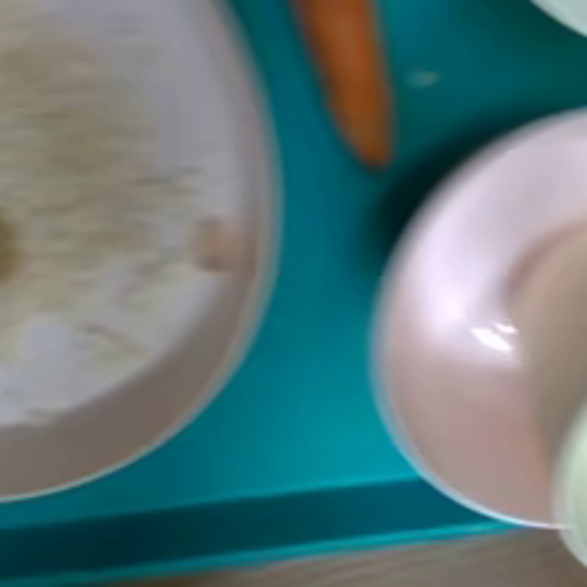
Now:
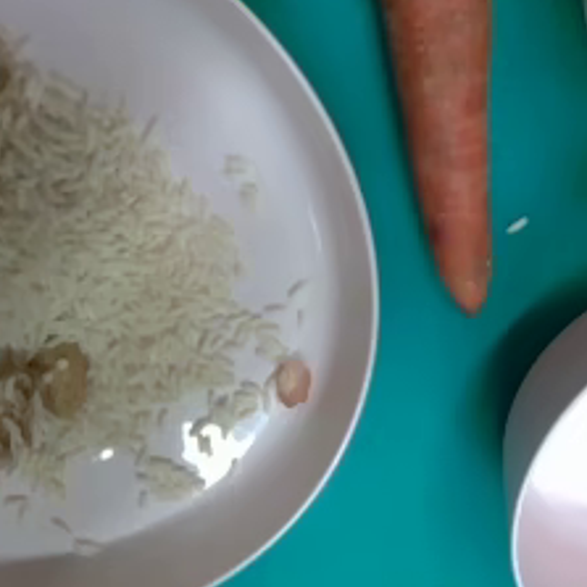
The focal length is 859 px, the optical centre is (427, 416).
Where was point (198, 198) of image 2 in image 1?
[96, 62]
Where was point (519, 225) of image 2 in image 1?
[428, 79]
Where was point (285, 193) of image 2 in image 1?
[178, 53]
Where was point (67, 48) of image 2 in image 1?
out of view
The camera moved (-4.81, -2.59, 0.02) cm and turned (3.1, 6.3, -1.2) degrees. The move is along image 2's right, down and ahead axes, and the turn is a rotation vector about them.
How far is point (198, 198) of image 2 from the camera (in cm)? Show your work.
In image 1: (96, 62)
Lens distortion: small
Without the rotation = (96, 62) rotated by (-3.1, -6.3, 1.2) degrees = (-2, 91)
Shift in x = -2 - 198 = -200 px
Pixels from centre = -2 - 427 = -429 px
Depth = (focal length * move right - pixels from centre * move ahead) / shift = (859 * (-4.81) - (-429) * 0.02) / (-200) = (-4131.79 - (-8.58)) / (-200) = -4123.21 / (-200) = 20.6 cm
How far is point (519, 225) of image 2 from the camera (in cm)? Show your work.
In image 1: (428, 79)
Lens distortion: small
Without the rotation = (428, 79) rotated by (-3.1, -6.3, 1.2) degrees = (341, 129)
Shift in x = 341 - 519 = -178 px
Pixels from centre = 341 - 427 = -86 px
Depth = (focal length * move right - pixels from centre * move ahead) / shift = (859 * (-4.81) - (-86) * 0.02) / (-178) = (-4131.79 - (-1.72)) / (-178) = -4130.07 / (-178) = 23.2 cm
